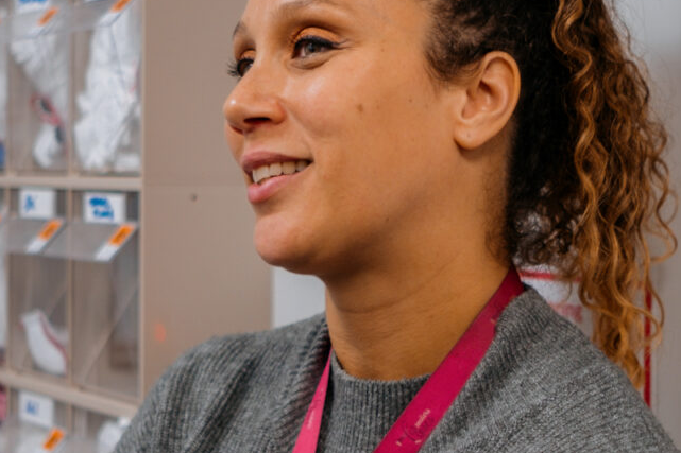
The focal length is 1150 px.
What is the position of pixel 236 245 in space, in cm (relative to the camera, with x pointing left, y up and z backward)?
(17, -3, -187)

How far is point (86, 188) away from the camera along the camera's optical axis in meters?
1.90

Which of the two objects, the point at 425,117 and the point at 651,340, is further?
the point at 651,340

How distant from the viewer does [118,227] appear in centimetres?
182

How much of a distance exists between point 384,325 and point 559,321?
0.17 metres

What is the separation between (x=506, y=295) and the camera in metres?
1.11

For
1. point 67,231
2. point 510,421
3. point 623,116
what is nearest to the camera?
point 510,421

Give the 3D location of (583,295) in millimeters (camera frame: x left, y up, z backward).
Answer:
(-258, -73, -1204)

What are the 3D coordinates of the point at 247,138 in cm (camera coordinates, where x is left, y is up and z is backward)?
(9, 9, -113)

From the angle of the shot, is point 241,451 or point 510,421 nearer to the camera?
point 510,421

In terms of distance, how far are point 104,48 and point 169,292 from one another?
1.33 feet

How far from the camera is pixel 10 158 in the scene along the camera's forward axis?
2.11 metres

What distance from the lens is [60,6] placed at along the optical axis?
6.37ft

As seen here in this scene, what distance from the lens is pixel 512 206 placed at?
1159 mm

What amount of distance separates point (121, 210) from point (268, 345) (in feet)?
1.95

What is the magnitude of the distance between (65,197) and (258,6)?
940 millimetres

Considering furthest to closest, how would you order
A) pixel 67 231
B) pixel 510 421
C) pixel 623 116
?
pixel 67 231
pixel 623 116
pixel 510 421

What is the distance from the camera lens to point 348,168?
1.05 m

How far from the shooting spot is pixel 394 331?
3.68 feet

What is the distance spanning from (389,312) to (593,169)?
0.83 feet

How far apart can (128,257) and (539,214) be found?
0.86 m

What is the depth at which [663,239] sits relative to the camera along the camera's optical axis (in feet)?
4.14

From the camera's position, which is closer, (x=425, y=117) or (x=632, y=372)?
(x=425, y=117)
